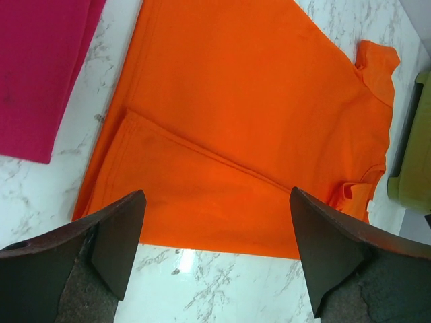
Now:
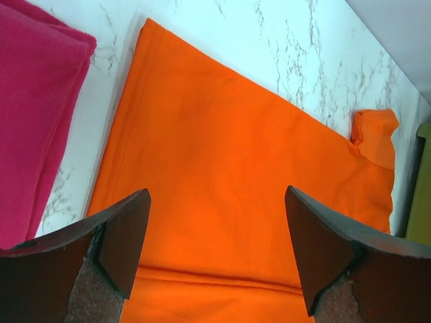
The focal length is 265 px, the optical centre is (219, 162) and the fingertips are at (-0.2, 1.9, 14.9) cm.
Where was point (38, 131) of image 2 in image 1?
out of view
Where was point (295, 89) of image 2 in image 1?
[308, 3]
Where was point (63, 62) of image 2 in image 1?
out of view
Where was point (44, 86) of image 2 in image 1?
out of view
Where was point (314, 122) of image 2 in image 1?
[323, 38]
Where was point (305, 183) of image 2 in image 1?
[312, 94]
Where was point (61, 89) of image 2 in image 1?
out of view
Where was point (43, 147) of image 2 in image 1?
out of view
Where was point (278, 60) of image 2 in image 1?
out of view
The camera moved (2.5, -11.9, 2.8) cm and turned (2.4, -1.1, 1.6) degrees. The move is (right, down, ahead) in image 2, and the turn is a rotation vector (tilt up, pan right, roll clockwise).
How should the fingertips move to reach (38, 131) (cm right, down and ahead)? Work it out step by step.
Match in image 1: out of view, so can't triangulate
Estimated depth: about 16.9 cm
Right of the camera: about -11.7 cm
Down from the camera: about -2.0 cm
From the fingertips = (right, down, depth) - fingertips = (-11.7, -2.0, 16.9) - (-0.2, 1.9, 14.9) = (-11.5, -3.9, 2.0) cm
Is that point where the fingertips would close? no
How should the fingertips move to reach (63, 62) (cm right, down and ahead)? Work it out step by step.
Match in image 1: out of view, so can't triangulate
Estimated depth: about 16.8 cm
Right of the camera: about -10.0 cm
Down from the camera: about -6.5 cm
From the fingertips = (right, down, depth) - fingertips = (-10.0, -6.5, 16.8) - (-0.2, 1.9, 14.9) = (-9.8, -8.4, 1.9) cm
Is that point where the fingertips would close? no
